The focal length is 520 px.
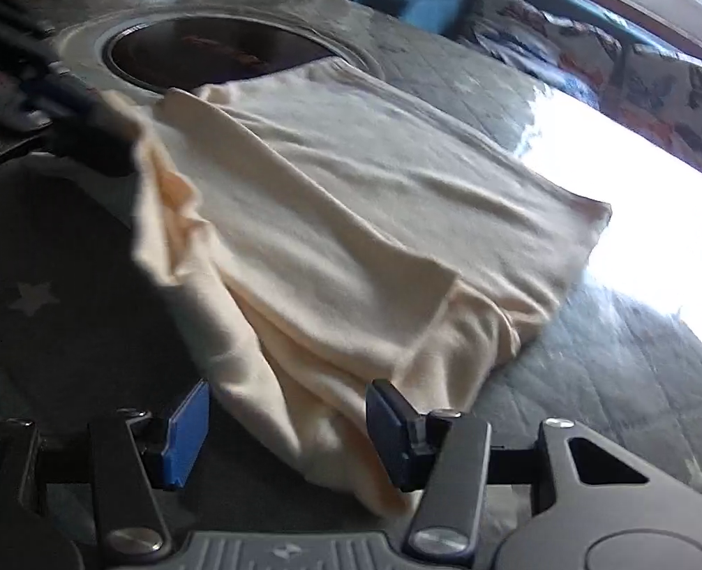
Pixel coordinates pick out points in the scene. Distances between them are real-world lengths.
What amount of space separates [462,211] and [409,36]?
1.350ft

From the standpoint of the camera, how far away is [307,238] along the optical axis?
9.81 inches

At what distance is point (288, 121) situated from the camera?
34.7cm

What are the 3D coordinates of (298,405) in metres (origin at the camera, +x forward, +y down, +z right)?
(0.181, 0.043, -0.018)

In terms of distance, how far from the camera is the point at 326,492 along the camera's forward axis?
6.68 inches

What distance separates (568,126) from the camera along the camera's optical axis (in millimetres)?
520

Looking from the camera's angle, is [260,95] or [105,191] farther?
[260,95]

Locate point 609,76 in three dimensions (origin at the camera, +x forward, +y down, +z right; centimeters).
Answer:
(168.0, -77.0, 100.7)

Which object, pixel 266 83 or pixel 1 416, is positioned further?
pixel 266 83

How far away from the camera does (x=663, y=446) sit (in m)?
0.223

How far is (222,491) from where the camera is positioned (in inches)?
6.27

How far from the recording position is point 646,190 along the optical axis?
1.514 ft

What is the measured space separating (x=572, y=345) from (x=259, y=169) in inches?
7.64

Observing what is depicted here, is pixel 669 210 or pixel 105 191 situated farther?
pixel 669 210

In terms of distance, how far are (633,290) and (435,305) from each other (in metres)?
0.182

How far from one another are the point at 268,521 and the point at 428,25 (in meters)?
1.738

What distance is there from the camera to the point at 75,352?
179 millimetres

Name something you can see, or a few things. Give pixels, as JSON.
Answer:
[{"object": "garment", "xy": [357, 214]}]
